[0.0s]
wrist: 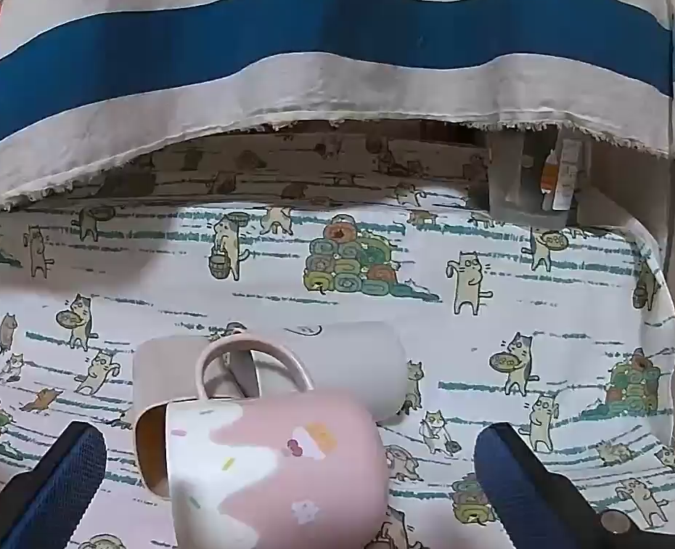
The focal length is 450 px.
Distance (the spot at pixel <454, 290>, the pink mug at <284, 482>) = 24 cm
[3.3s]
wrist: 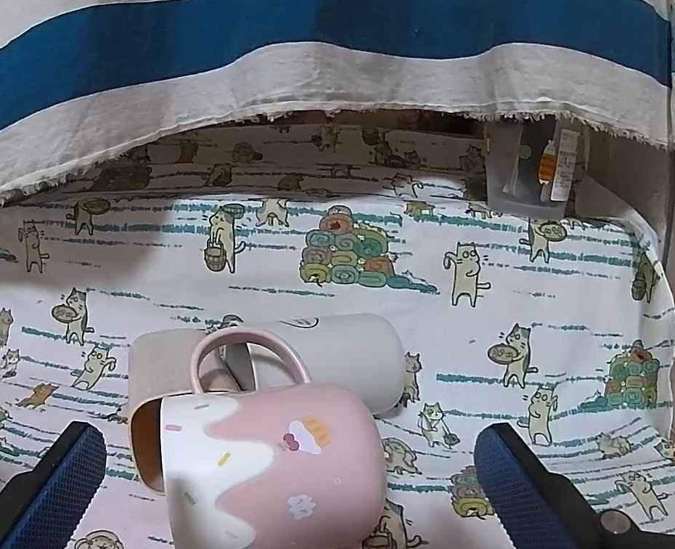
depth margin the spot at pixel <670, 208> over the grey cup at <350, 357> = 5 cm
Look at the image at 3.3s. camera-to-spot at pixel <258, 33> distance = 26 cm
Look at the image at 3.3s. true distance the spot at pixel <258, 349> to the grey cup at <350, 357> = 6 cm
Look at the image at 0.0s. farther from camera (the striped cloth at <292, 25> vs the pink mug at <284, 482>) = the striped cloth
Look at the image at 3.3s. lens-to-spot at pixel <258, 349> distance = 26 cm
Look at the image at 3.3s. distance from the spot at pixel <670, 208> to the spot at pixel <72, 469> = 47 cm
